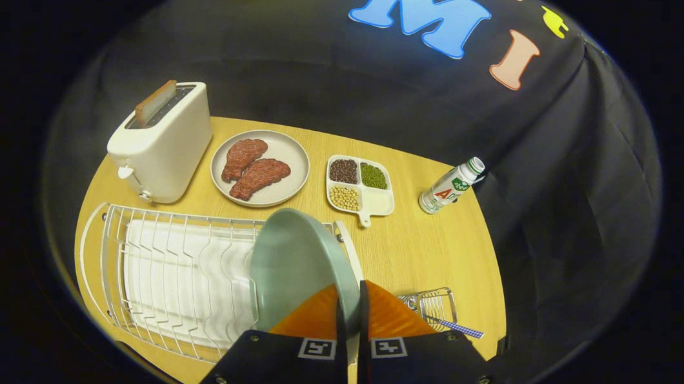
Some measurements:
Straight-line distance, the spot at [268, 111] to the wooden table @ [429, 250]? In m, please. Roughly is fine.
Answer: Estimated: 0.60 m.
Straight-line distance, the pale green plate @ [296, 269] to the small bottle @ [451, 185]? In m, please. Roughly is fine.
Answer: Estimated: 0.37 m.
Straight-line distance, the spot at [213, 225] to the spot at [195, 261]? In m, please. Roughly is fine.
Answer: Estimated: 0.08 m.
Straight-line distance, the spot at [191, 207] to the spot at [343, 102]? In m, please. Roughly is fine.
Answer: Estimated: 0.50 m.
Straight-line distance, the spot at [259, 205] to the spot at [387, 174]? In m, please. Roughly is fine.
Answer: Estimated: 0.31 m.
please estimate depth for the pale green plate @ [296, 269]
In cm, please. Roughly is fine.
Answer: Estimated at 20 cm.
